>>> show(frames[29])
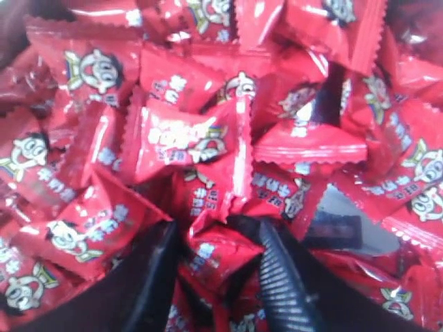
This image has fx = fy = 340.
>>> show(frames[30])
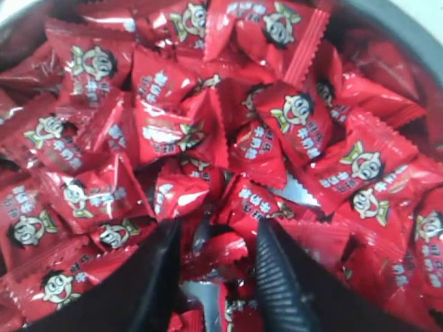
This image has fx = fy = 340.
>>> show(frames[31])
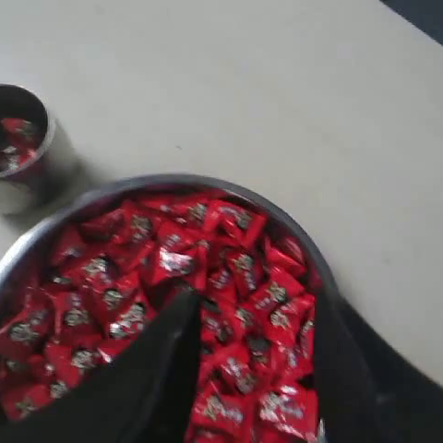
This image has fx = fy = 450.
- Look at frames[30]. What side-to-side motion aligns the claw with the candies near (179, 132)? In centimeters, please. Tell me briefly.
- Just about 1.4cm left.
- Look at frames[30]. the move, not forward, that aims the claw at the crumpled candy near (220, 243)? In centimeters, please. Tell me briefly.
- Approximately 0.0cm right and 0.6cm down.
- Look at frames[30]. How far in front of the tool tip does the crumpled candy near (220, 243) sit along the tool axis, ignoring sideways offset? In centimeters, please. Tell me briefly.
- Roughly 0.7cm ahead of the tips.
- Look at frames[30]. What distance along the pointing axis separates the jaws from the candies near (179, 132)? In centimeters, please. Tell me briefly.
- Roughly 1.6cm ahead of the tips.
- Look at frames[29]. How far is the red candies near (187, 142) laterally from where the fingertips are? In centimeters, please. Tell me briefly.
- Roughly 0.9cm left.
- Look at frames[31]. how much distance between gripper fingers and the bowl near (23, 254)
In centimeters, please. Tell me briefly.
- Around 22.5cm, I'd say.
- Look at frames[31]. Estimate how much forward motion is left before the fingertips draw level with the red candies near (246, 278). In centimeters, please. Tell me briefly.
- 18.1cm forward.
